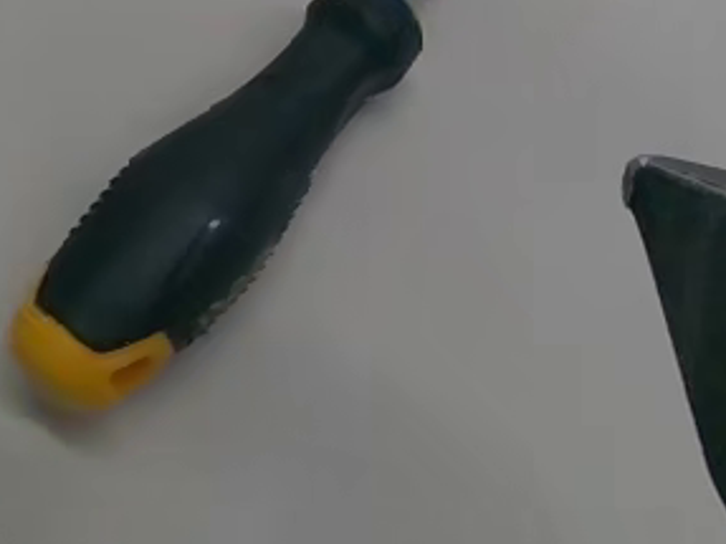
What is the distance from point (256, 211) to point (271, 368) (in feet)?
0.09

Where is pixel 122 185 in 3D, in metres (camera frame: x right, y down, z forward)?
(-0.034, -0.012, 0.139)

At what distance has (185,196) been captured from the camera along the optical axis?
139 millimetres

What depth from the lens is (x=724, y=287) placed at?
88mm

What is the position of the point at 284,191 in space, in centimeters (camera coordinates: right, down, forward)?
(-1.2, -1.2, 14.5)

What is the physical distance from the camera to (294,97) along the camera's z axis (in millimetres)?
150

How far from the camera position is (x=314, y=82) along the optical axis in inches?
5.96

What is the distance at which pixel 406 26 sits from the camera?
0.16 meters

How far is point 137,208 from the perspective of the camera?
0.14 m

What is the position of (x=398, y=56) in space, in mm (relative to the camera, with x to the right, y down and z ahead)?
(5, -34, 158)

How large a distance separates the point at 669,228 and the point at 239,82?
0.09 meters

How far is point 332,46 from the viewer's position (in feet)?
0.51

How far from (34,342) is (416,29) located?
77mm

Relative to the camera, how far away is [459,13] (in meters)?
0.18

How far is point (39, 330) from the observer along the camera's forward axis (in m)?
0.13

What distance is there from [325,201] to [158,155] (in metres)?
0.03
